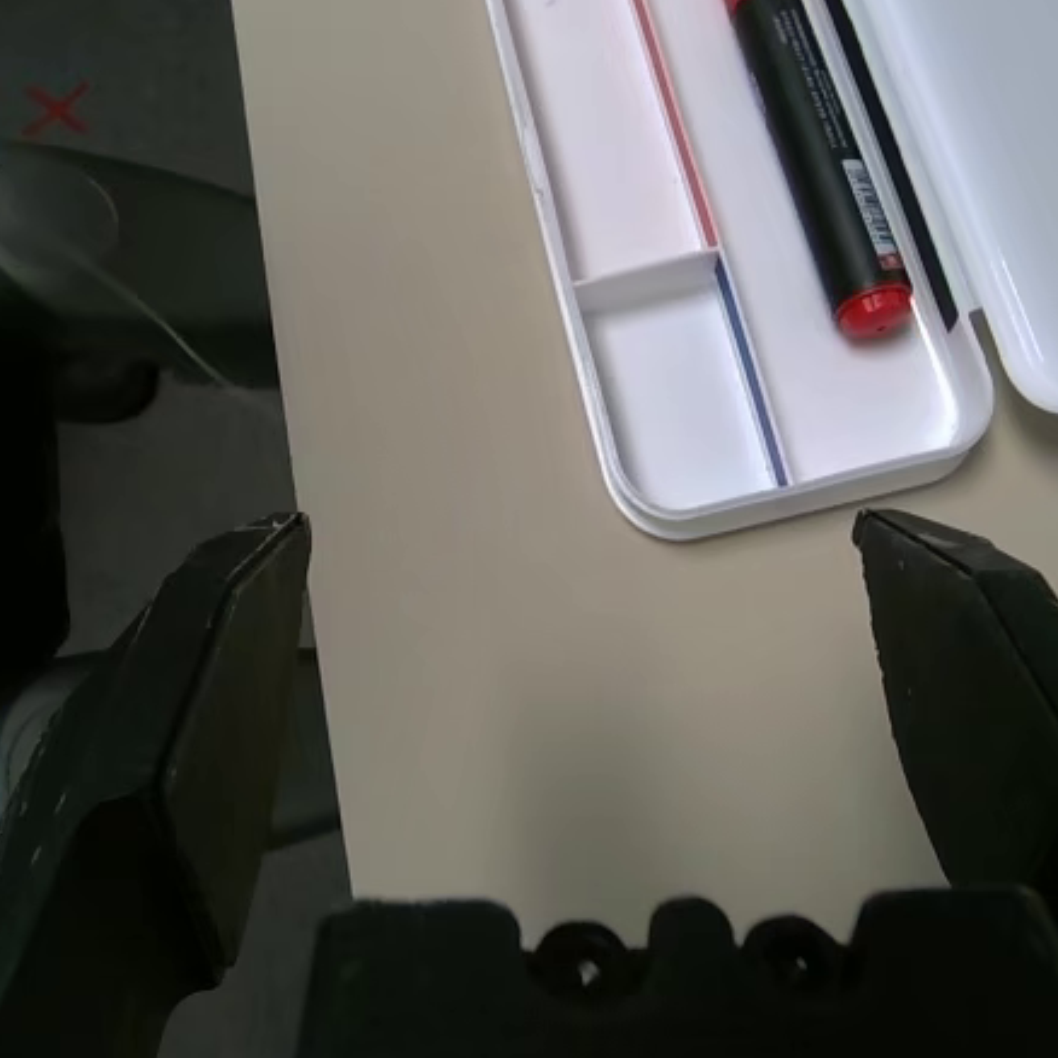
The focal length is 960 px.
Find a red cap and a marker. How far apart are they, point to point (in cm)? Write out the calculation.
Red cap: at (875, 312), depth: about 21.6 cm
Marker: at (849, 233), depth: about 21.9 cm
Offset across the image: about 2.0 cm
Depth offset = 21.9 - 21.6 = 0.3 cm
Straight-line distance = sqrt(offset across the image^2 + depth offset^2) = sqrt(2.0^2 + 0.3^2) = 2.0 cm
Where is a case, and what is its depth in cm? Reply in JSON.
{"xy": [1051, 196], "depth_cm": 20.0}
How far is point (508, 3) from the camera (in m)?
0.264
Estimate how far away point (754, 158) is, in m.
0.238
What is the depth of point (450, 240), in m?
0.247
